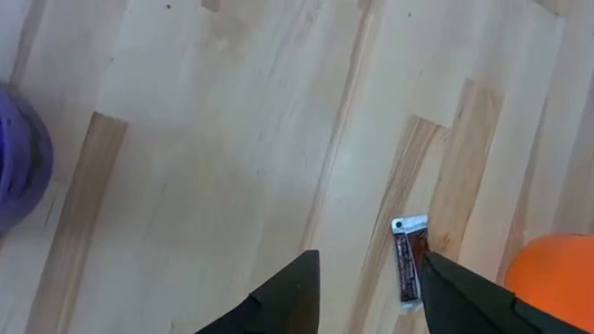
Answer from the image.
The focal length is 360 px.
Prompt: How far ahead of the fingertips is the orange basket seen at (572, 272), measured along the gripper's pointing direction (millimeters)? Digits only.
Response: 137

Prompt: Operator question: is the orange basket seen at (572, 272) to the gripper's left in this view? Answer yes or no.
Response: No.

